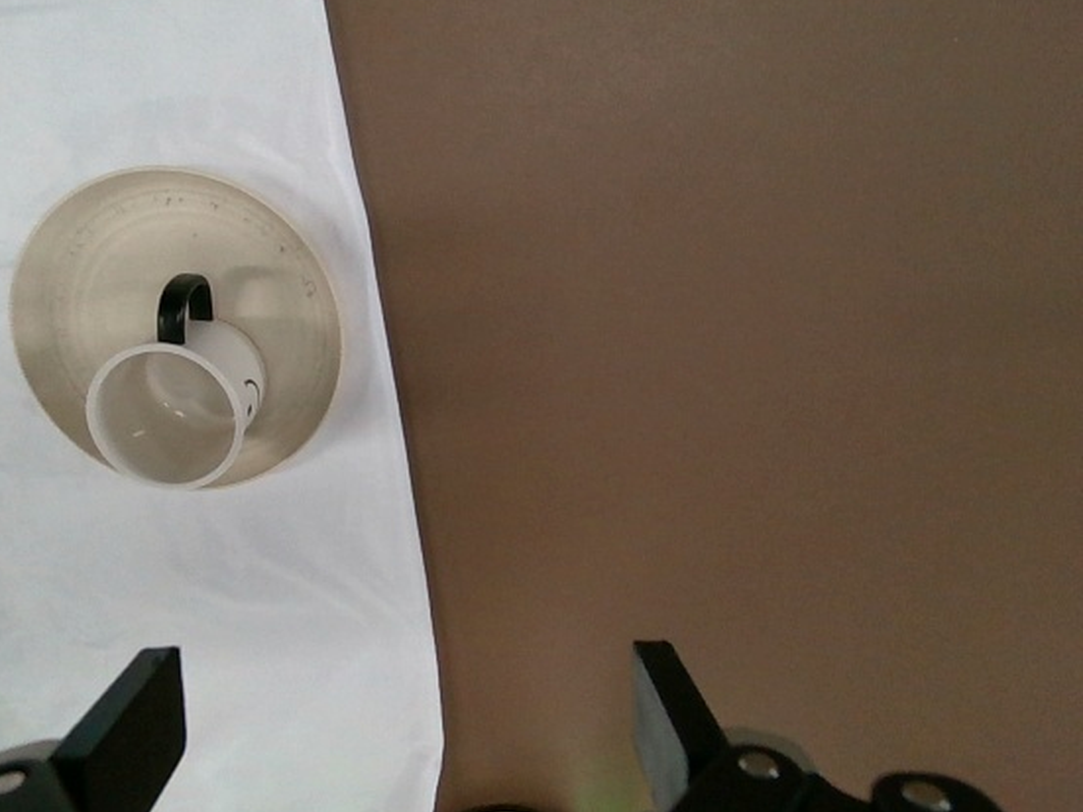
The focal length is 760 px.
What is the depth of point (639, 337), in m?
0.540
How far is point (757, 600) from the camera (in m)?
0.604
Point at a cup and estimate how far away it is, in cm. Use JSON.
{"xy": [175, 398], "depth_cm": 54.8}
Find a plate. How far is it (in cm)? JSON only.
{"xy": [97, 260], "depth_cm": 51.7}
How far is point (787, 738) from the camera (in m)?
0.646
